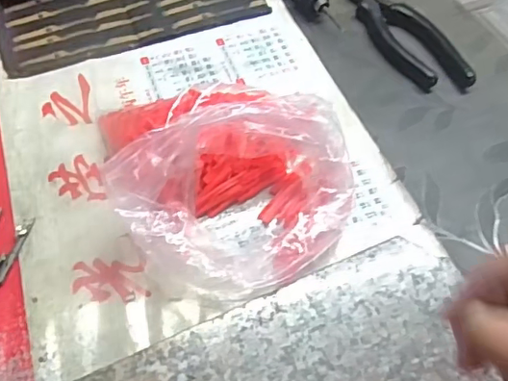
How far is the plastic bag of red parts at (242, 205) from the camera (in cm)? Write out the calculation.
Opposite edges: (104, 186), (354, 186)
Actual size ≈ 16.8 cm
Apparent size = 354 − 104 = 250 px
Focal length ≈ 540 px
Distance from the camera = focal length × actual size / apparent size = 540 × 16.8 / 250 = 36.3 cm
